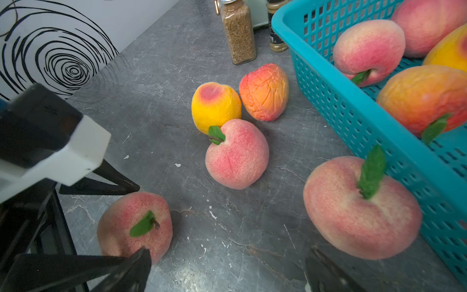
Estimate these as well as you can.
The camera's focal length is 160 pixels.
[request] If the big flat peach at x=361, y=210 and the darker jar at x=279, y=45 were lined up directly in front of the lens without changing how far each is from it, which would be at least partly hidden, the darker jar at x=279, y=45 or the big flat peach at x=361, y=210?
[reply] the darker jar
[request] In the OpenGL convention, where the camera looks down the negative z axis, which object has the more negative z value, the big flat peach at x=361, y=210 or the darker jar at x=279, y=45?
[reply] the darker jar
